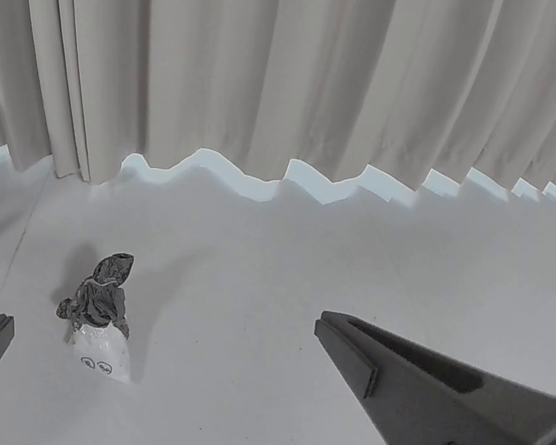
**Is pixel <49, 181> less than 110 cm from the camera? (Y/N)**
Y

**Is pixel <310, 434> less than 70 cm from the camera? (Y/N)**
Y

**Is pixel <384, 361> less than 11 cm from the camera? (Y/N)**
Y

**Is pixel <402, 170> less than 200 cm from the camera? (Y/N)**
Y

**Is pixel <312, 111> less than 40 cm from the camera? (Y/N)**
N

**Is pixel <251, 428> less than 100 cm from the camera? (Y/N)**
Y

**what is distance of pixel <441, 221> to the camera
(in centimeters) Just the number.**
91.5

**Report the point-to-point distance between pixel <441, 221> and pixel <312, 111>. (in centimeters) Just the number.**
48.1

